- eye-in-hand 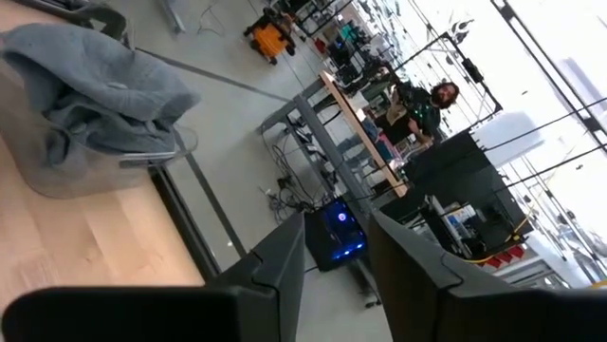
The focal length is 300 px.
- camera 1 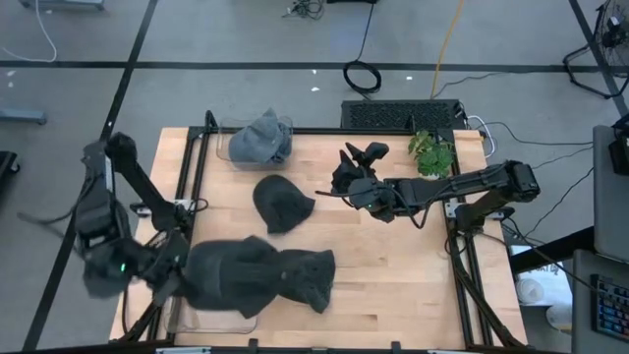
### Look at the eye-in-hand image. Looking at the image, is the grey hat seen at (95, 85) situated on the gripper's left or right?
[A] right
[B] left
[B] left

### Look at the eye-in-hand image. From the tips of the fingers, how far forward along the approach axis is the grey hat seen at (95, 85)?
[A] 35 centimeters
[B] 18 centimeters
[B] 18 centimeters

